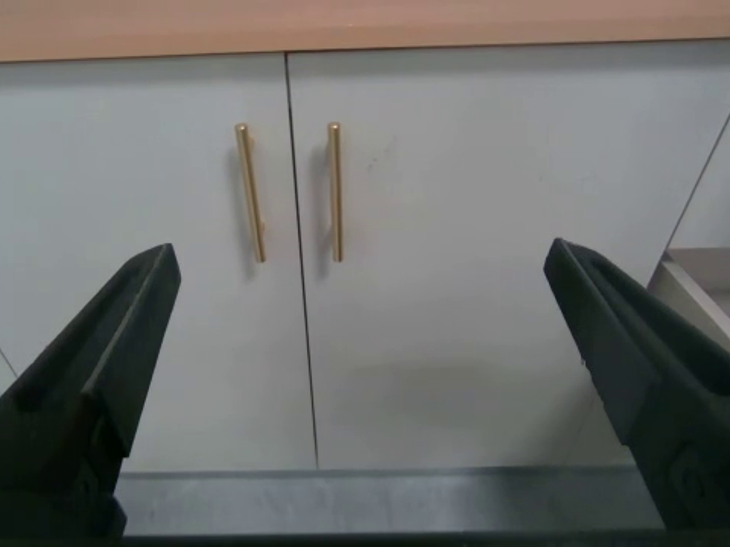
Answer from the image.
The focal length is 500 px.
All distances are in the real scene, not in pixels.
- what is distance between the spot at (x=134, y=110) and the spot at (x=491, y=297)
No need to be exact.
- That's roughly 0.42m.
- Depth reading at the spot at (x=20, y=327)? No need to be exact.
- It's roughly 0.57m from the lens.
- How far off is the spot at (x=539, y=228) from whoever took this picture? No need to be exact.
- Approximately 0.53m.
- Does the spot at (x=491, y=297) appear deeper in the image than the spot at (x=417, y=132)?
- Yes
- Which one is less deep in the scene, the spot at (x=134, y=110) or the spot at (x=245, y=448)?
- Looks like the spot at (x=134, y=110).
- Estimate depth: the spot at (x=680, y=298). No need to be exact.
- It's 0.58m away.
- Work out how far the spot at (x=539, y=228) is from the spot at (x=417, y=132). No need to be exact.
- 0.18m or so.
